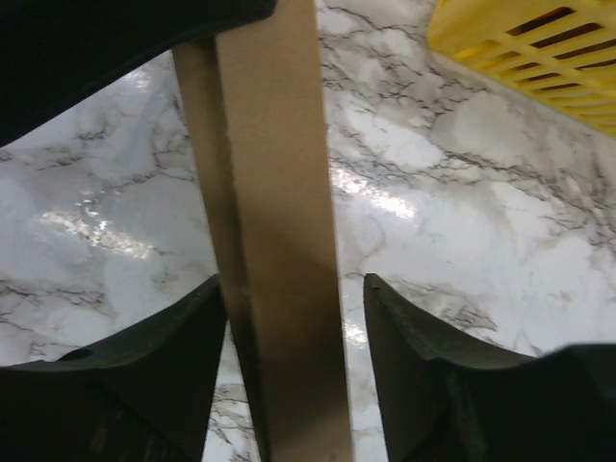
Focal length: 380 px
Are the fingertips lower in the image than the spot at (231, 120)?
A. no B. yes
B

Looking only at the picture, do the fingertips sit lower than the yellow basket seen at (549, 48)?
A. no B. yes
B

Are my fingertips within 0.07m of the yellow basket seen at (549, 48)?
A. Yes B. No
B

